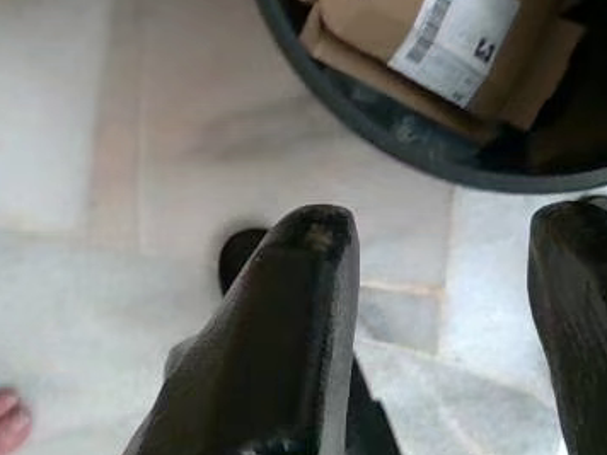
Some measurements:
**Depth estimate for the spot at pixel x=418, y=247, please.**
24.1 inches

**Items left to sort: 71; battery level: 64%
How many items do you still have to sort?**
71 items

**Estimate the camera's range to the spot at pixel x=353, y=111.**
12.7 inches

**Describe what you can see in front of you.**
My two dark gripper fingers reach in from the bottom and right over a pale floor. At the top right is a dark, round-rimmed bin holding brown cardboard with a printed white label. Something pinkish, like skin, shows at the lower left edge.

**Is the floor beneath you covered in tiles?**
Yes, it is.

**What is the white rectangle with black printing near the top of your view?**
A printed label, likely for shipping.

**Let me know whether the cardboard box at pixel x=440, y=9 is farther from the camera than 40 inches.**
no

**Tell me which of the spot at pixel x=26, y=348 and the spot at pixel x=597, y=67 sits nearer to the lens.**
the spot at pixel x=597, y=67

